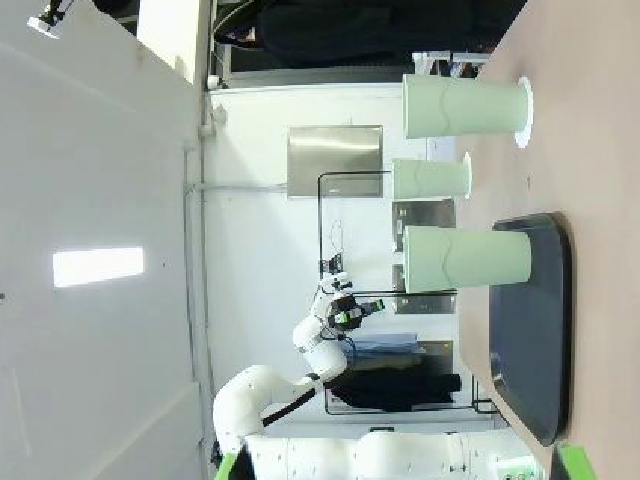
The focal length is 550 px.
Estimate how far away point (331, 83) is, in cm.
418.8
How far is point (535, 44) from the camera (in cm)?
60.8
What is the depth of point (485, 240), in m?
0.669
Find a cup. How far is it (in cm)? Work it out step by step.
Location: (444, 258)
Edge pixels: (467, 230), (467, 286)
Apparent span = 286 − 230 = 56 px
Real span ≈ 6.9 cm
Depth = focal length × real span ÷ apparent span = 550 × 6.9 ÷ 56 = 67.8 cm
